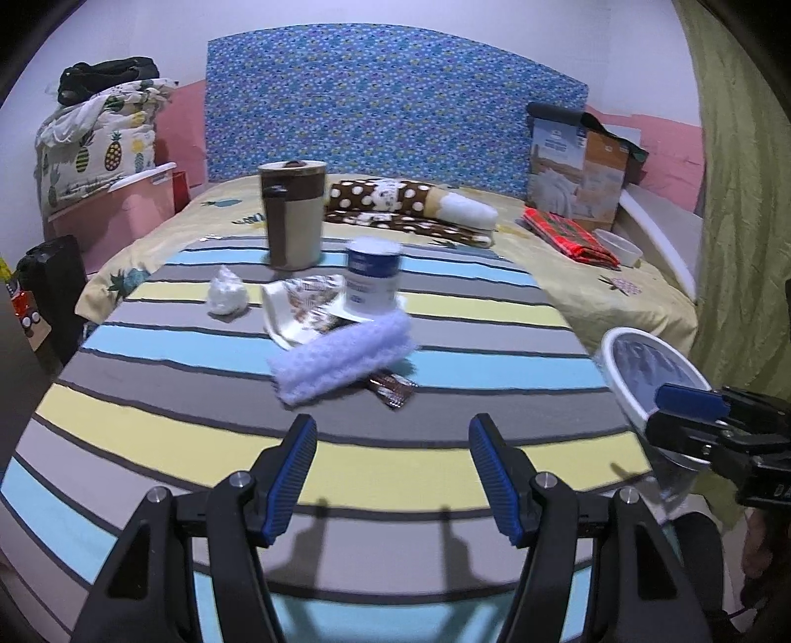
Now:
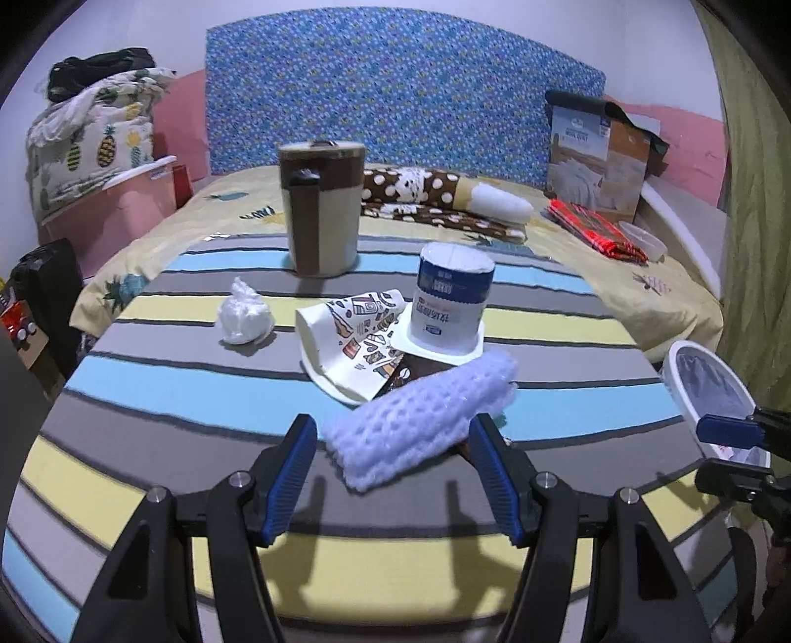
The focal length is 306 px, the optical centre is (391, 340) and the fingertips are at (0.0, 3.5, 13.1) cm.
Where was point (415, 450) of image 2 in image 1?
[329, 377]
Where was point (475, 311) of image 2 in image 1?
[385, 284]
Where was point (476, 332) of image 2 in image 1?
[390, 301]
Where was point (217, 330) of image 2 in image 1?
[207, 305]
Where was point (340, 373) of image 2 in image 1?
[291, 333]
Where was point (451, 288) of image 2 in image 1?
[364, 266]
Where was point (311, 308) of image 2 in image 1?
[272, 285]
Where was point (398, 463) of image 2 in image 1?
[317, 385]
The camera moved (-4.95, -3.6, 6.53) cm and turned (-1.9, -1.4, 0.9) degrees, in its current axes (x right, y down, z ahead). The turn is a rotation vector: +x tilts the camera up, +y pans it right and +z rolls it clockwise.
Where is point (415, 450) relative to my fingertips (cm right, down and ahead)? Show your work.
Same point in image 1: (329, 377)
Lens distortion: small
With the camera's turn undone = (329, 377) rotated by (1.9, 1.4, -0.9) degrees = (337, 367)
Shift in y = 367 − 450 = -83 px
Pixels from centre = 367 − 340 = 27 px
Depth = (focal length × move down − pixels from centre × move ahead) / shift = (306 × (-3.6) − 27 × 6.53) / (-83) = (-1101.6 − 176.31) / (-83) = -1277.91 / (-83) = 15.4 cm
Right of the camera ≈ 1.2 cm
Down from the camera ≈ 5.8 cm
From the fingertips = (right, down, depth) − fingertips = (1.2, 5.8, 15.4) − (0.0, 3.5, 13.1) = (1.2, 2.3, 2.3) cm
Would closing now pinch that exact spot? no
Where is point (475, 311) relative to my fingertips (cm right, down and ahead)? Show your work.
Same point in image 1: (385, 284)
Lens distortion: small
With the camera's turn undone = (385, 284) rotated by (1.9, 1.4, -0.9) degrees = (391, 274)
Shift in x = 391 − 475 = -84 px
Pixels from centre = 391 − 391 = 0 px
Depth = (focal length × move right − pixels from centre × move ahead) / shift = (306 × (-4.95) − 0 × 6.53) / (-84) = (-1514.7 − 0) / (-84) = -1514.7 / (-84) = 18.0 cm
Right of the camera ≈ 5.1 cm
Down from the camera ≈ -1.7 cm
From the fingertips = (right, down, depth) − fingertips = (5.1, -1.7, 18.0) − (0.0, 3.5, 13.1) = (5.1, -5.2, 4.9) cm
Would closing now pinch that exact spot? no
